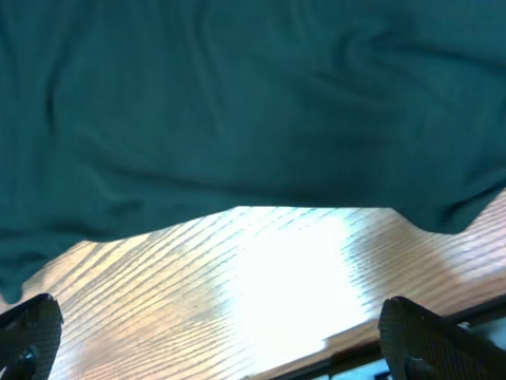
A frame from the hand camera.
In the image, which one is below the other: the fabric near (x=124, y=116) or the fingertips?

the fingertips

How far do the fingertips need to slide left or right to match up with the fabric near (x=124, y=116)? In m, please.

left 0.084

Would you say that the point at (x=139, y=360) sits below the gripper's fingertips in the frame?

yes

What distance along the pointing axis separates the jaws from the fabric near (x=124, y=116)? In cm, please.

22.4

